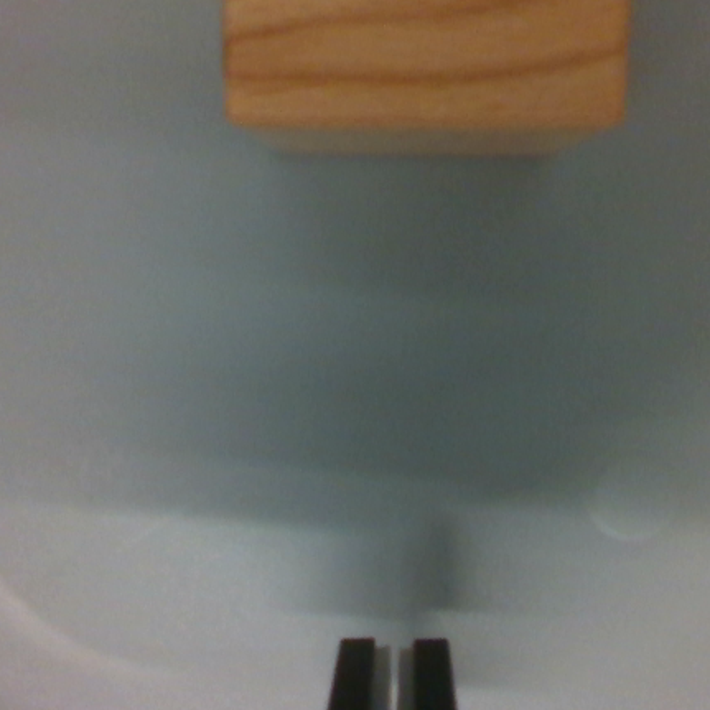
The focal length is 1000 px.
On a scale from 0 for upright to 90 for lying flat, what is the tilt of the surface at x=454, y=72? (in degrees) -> 85
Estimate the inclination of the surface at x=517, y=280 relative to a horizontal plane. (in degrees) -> 0
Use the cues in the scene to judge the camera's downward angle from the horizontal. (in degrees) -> 81
